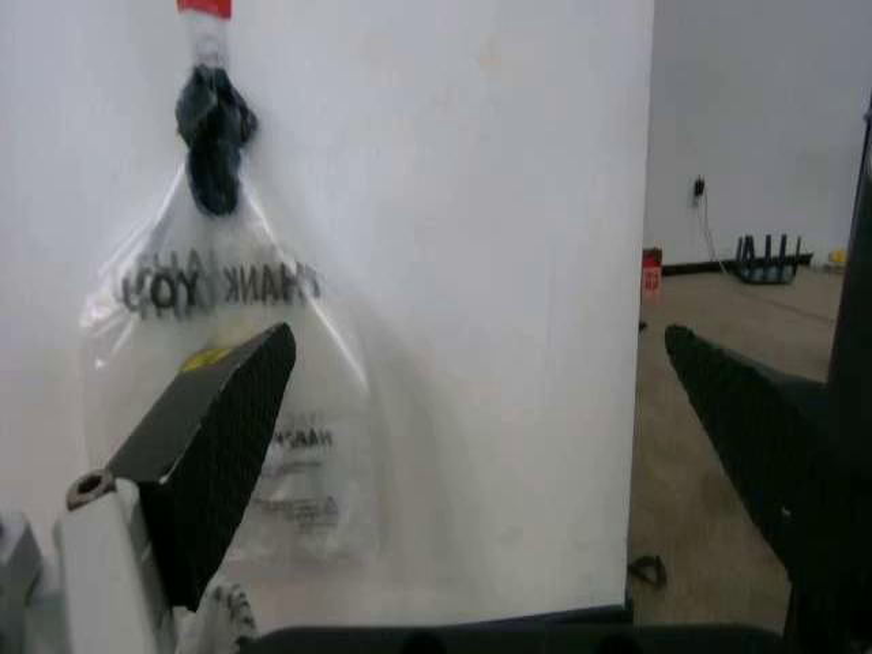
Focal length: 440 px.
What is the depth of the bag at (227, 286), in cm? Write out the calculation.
Physical span ≈ 27.1 cm
Endpoints: (92, 293), (328, 281)
Apparent span = √((328 - 92)² + (293 - 281)²) = 236 px
Depth = focal length · physical span / apparent span = 440 · 27.1 / 236 = 50.5 cm
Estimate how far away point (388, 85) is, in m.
0.51
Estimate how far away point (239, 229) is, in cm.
49.1
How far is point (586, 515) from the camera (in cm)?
62.8
